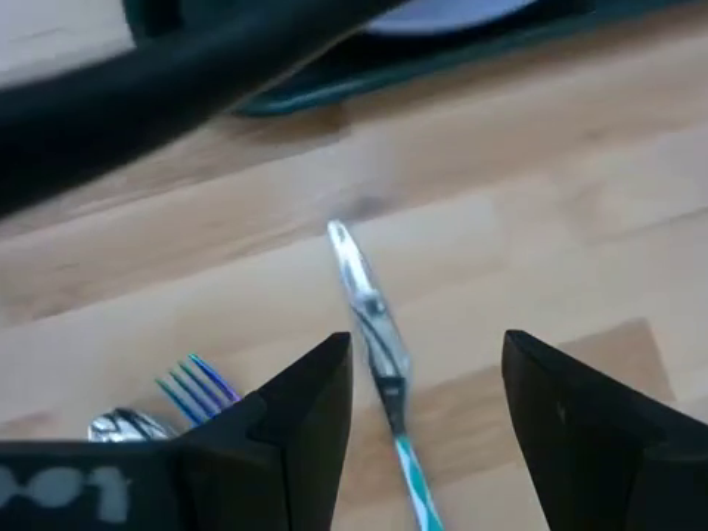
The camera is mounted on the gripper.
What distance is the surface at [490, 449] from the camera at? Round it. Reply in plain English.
The estimated depth of the surface at [490, 449] from the camera is 23 centimetres.

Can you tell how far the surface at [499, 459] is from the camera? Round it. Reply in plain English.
Measured from the camera, the surface at [499, 459] is 23 centimetres away.

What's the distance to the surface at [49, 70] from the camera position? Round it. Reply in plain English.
In this image, the depth of the surface at [49, 70] is roughly 25 centimetres.

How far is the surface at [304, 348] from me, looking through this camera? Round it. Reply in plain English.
The camera is separated from the surface at [304, 348] by 24 centimetres.

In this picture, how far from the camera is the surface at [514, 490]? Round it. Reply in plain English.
The depth at the surface at [514, 490] is 23 centimetres.

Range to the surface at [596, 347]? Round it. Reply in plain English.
The distance from the camera to the surface at [596, 347] is 23 centimetres.

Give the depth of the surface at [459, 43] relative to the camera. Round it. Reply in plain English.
In camera coordinates, the surface at [459, 43] has a depth of 23 centimetres.

